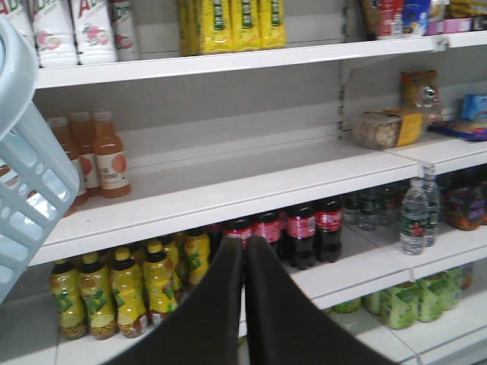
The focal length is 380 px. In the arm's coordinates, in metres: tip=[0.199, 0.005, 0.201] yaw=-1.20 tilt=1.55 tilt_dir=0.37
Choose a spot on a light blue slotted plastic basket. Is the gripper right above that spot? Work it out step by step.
Light blue slotted plastic basket: at (39, 182)
Spot straight below the gripper: below the image
Error right in the image ~ -0.127 m
Error up in the image ~ 0.120 m
Image right, in the arm's axes = (cos(yaw), sin(yaw)) = (cos(-1.20), sin(-1.20)) = (0.362, -0.932)
Image up, in the arm's axes = (-sin(yaw), cos(yaw)) = (0.932, 0.362)
Move = error right * image right + error up * image up = -0.127 * (0.362, -0.932) + 0.120 * (0.932, 0.362) = (0.066, 0.162) m
New position = tip + move = (0.199, 0.005) + (0.066, 0.162) = (0.265, 0.167) m
Distance to move = sqrt(0.066**2 + 0.162**2) = 0.175 m
Lined up (within 0.02 m)? 0.175 >= 0.02, so no
